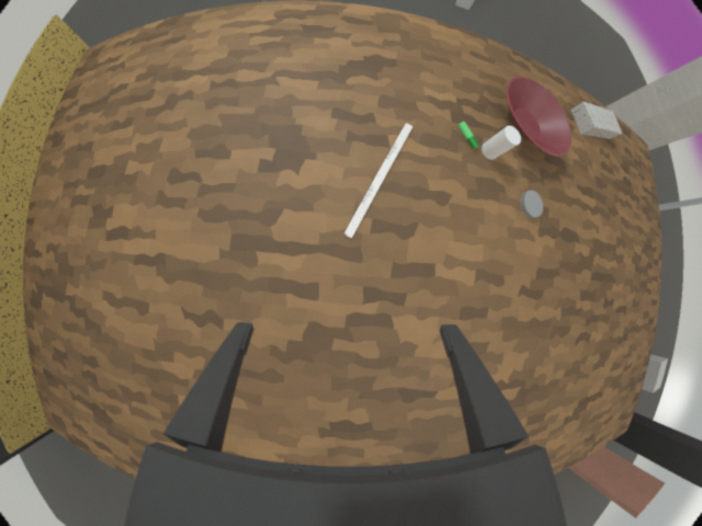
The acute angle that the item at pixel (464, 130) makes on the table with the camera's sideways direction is 62 deg.
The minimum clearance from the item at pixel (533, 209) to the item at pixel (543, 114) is 77 millimetres.
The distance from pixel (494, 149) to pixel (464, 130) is 60 millimetres.
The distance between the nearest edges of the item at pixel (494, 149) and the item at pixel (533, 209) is 84 millimetres.
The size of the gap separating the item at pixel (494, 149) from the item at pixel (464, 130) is 11 millimetres.
